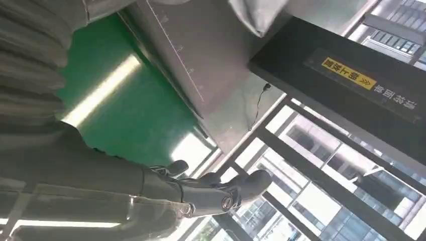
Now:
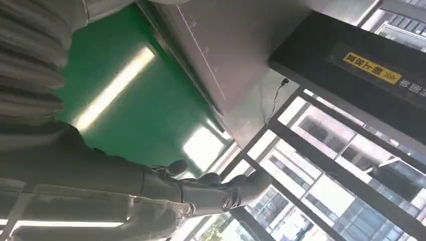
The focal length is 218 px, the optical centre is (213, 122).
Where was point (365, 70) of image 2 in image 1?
[342, 75]
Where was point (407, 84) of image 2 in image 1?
[382, 89]
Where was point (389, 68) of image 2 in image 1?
[364, 73]
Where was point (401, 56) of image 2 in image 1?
[376, 63]
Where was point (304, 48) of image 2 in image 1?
[284, 53]
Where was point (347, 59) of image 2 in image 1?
[325, 64]
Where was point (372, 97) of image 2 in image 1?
[349, 101]
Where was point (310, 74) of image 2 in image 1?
[289, 78]
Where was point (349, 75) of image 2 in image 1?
[327, 79]
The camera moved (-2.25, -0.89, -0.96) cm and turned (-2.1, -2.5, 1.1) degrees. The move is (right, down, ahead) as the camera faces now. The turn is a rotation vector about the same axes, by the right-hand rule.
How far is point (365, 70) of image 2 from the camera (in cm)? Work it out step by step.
In image 1: (342, 75)
Lens distortion: small
Corrected for the turn = (342, 75) rotated by (2.1, 2.5, -1.1) degrees = (355, 62)
Parallax in x = 355 - 365 = -10 px
Pixels from centre = 355 - 213 = 142 px
Depth = (focal length · move right - pixels from centre · move ahead) / parallax = (218 · (-2.25) - 142 · (-0.96)) / (-10) = (-490.5 - (-136.32)) / (-10) = -354.18 / (-10) = 35.4 cm
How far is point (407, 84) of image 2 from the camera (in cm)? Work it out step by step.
In image 1: (382, 89)
Lens distortion: small
Corrected for the turn = (382, 89) rotated by (2.1, 2.5, -1.1) degrees = (398, 76)
Parallax in x = 398 - 407 = -9 px, too small to triangulate
Depth by eye ≈ 32.4 cm
